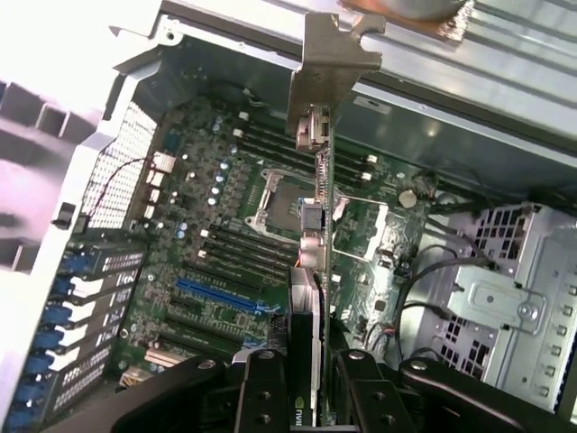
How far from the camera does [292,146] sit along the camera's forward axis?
0.40 metres

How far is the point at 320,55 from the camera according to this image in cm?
11.0

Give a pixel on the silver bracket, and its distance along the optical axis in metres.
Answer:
(329, 63), 0.111 metres

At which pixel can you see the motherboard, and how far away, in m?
[224, 207], 0.394 m

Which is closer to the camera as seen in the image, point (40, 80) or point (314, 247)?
point (314, 247)

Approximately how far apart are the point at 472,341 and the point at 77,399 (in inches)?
15.20

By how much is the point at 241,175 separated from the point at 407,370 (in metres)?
0.32

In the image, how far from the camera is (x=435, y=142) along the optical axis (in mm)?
309

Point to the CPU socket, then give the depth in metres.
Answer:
[283, 194], 0.395 metres

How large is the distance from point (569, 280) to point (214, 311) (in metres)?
0.35

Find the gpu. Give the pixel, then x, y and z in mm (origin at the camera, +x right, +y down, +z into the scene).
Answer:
(312,244), at (10, 10, 147)

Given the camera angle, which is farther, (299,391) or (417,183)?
(417,183)

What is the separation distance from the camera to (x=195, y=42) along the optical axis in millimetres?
265

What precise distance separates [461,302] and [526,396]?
10.5cm

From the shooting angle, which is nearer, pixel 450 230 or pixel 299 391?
pixel 299 391

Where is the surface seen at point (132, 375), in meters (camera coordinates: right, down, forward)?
(-0.161, 0.161, 0.366)

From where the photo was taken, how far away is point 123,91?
26.3 cm

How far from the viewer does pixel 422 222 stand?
1.316 feet

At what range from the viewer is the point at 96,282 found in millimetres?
295

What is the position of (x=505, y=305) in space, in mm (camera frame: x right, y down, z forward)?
(197, 77, 318)

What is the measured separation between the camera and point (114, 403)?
0.262ft
